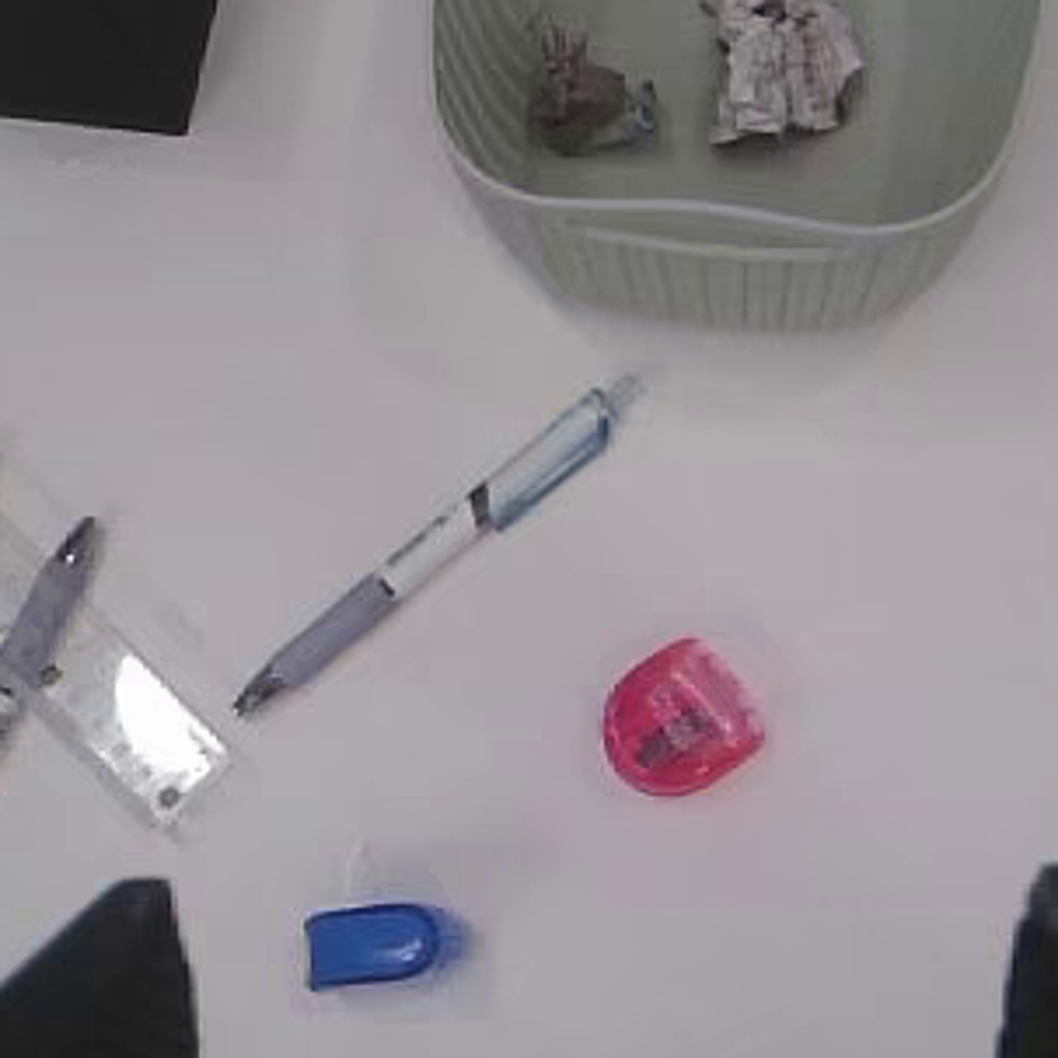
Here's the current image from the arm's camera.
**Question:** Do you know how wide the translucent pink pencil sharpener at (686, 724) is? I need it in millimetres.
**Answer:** roughly 40 millimetres

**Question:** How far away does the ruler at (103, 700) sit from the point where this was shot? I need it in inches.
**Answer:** roughly 19.3 inches

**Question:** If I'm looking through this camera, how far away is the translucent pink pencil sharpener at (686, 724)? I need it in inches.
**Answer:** roughly 18.2 inches

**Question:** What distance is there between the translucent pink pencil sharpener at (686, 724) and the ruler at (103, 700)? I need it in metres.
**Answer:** roughly 0.168 metres

